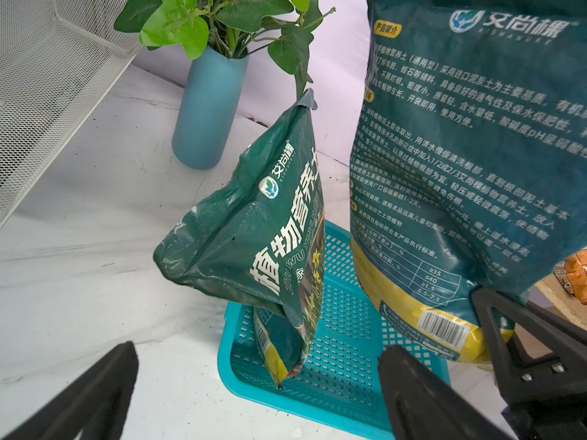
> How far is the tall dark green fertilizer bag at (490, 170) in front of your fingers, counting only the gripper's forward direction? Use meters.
Estimated 0.105 m.
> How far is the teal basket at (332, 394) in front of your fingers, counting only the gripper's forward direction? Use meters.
Estimated 0.161 m.
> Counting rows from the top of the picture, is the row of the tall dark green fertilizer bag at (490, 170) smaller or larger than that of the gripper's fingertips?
The row number is smaller for the tall dark green fertilizer bag at (490, 170).
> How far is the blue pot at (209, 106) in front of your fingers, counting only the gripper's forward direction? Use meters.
Estimated 0.352 m.
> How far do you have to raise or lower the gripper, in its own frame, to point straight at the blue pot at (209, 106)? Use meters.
The TCP, moving up or down in the tool frame to center on the blue pot at (209, 106), needs to go 0.052 m up.
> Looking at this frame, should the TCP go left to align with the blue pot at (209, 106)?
Yes
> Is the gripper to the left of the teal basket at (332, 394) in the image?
Yes
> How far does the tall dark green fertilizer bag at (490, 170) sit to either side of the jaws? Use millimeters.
I'd say 155 mm to the right.
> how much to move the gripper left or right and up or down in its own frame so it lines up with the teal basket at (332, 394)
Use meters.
Move the gripper 0.101 m to the right and 0.306 m down.
